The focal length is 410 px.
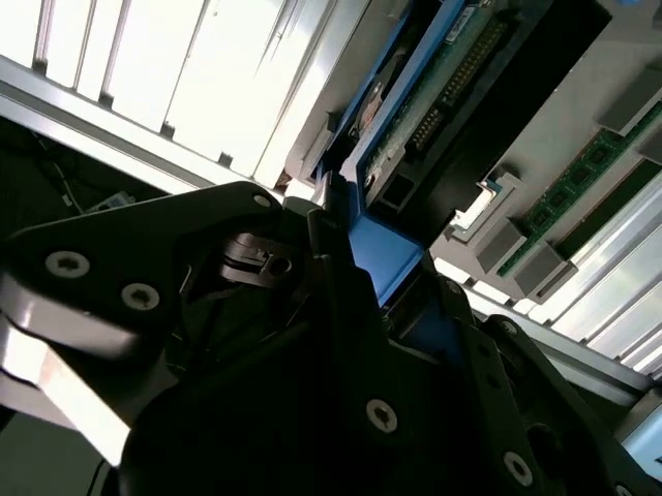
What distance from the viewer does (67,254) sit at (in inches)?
2.72

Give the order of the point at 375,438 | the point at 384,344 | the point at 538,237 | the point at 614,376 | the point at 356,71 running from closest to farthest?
1. the point at 375,438
2. the point at 384,344
3. the point at 356,71
4. the point at 538,237
5. the point at 614,376

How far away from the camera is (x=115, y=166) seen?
0.888 ft

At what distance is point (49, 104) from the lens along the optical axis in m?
0.254

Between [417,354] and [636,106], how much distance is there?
8.95 inches

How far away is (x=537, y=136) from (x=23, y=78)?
314mm

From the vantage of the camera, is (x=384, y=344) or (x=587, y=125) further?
(x=587, y=125)

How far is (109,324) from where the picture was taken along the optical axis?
0.205 ft

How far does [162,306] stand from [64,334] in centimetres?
1.5

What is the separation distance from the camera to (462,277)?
30.9 centimetres

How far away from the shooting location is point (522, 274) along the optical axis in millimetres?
293

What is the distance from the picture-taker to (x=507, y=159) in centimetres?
25.5

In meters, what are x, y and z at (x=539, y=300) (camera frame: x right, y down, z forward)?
(0.147, 0.038, 0.285)

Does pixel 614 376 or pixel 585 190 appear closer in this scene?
pixel 585 190

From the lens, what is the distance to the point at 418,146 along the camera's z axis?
0.117 metres

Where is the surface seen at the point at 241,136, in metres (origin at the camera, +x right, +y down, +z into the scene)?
(-0.056, -0.070, 0.261)

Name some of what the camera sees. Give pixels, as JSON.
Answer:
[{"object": "blue rail", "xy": [409, 78]}]

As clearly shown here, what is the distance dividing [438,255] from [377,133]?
164 millimetres
